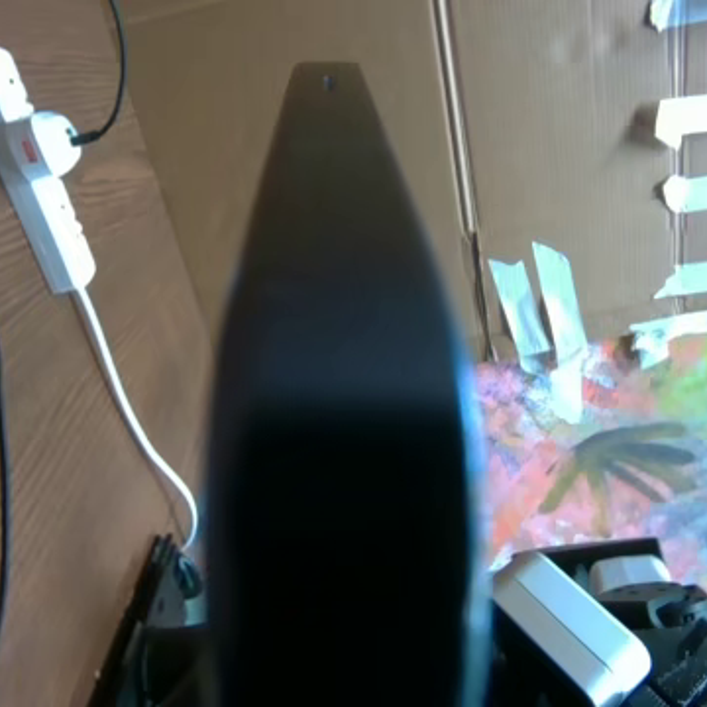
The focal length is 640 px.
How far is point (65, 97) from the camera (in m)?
0.678
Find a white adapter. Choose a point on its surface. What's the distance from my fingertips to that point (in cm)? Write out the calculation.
Where the fingertips would meet: pixel (330, 581), depth ≈ 9.5 cm
White adapter: pixel (28, 136), depth ≈ 50.1 cm
Forward = object depth − fingertip depth = 50.1 − 9.5 = 40.6 cm
Right of the fingertips ≈ -24.3 cm
Down from the fingertips ≈ -20.7 cm
Distance = √(forward² + right² + down²) = √(40.6² + (-24.3)² + (-20.7)²) = 51.6 cm
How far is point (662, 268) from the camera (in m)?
0.982
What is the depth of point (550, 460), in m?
1.148
